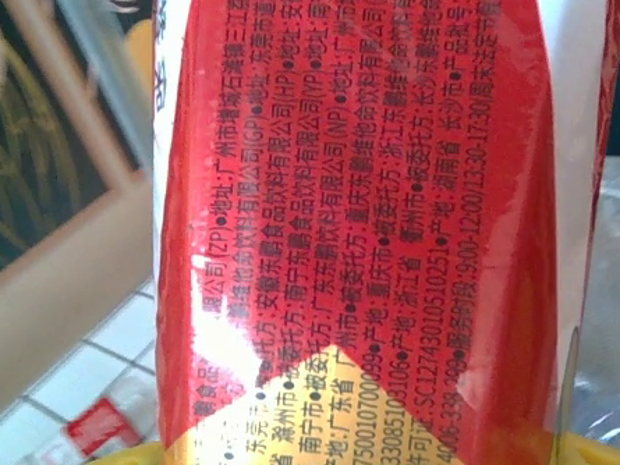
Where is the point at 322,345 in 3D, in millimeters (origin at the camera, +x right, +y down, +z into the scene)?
(1, 13, 62)

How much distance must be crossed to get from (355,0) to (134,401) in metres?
0.664

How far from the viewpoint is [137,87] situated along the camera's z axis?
833mm

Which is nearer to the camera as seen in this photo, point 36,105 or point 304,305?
point 304,305

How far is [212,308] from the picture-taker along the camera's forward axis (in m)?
0.064

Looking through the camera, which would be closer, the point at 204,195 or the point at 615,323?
the point at 204,195

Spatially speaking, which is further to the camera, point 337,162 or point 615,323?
point 615,323

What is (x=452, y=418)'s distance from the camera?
0.061 metres

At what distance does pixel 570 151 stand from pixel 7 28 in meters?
0.798

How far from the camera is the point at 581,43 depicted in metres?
0.062

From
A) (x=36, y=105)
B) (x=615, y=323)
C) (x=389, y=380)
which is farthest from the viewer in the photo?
(x=36, y=105)

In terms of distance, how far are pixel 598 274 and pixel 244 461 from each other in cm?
32.8

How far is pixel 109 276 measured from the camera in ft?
2.866

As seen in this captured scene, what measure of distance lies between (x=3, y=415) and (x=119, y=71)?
0.488m

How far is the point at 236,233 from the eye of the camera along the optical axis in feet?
0.210

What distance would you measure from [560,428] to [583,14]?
0.051 m

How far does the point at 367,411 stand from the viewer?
61mm

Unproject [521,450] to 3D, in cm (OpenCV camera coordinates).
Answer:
(2.6, 2.7, 6.4)

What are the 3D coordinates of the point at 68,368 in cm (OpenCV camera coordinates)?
(-31.5, 17.8, 72.4)

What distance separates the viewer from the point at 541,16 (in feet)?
0.202

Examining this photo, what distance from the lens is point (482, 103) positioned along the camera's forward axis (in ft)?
0.202

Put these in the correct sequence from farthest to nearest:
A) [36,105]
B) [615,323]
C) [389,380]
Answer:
[36,105] → [615,323] → [389,380]

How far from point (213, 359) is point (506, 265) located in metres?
0.035
